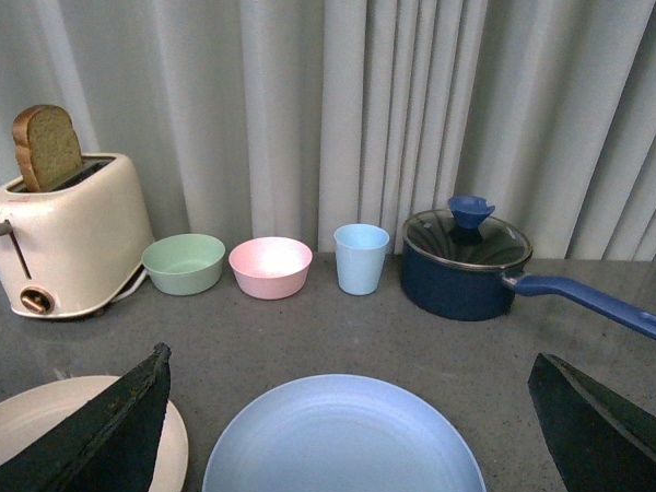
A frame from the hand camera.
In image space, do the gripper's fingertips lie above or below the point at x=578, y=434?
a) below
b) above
b
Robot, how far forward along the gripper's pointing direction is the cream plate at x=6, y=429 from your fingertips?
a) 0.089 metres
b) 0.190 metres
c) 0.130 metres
b
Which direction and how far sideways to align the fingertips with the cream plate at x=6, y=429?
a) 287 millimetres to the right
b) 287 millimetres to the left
b
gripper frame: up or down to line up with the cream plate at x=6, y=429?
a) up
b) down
b
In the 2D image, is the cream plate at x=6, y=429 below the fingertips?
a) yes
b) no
a
